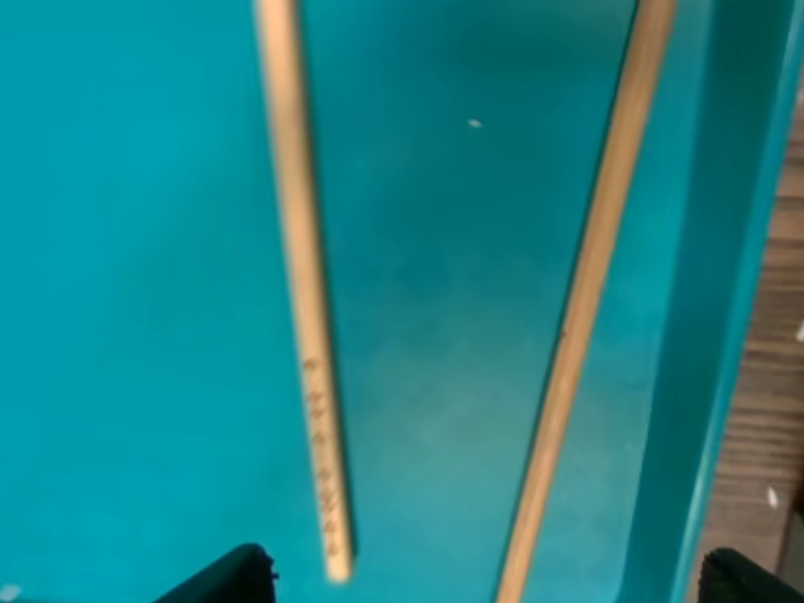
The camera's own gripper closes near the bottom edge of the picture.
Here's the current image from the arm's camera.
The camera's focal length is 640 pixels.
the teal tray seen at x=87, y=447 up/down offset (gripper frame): 3.3 centimetres down
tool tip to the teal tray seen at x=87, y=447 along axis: 8.6 centimetres
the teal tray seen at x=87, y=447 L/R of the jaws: Left
